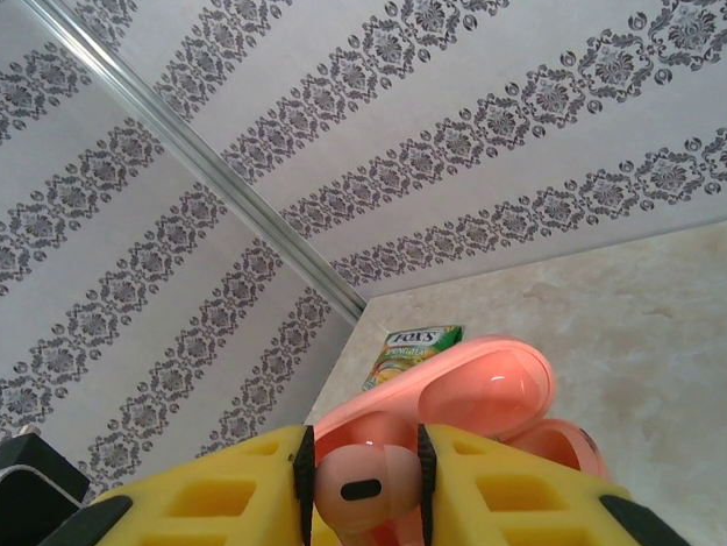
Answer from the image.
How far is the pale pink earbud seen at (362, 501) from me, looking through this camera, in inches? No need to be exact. Estimated at 3in.
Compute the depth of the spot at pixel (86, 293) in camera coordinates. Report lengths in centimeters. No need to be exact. Its depth is about 63cm.
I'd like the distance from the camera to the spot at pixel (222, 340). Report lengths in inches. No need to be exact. The camera is 29in from the spot at pixel (222, 340).
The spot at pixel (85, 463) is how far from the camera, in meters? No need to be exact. The spot at pixel (85, 463) sits about 0.59m away.
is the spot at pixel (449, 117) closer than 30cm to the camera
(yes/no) no
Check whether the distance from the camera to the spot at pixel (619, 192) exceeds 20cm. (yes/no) yes
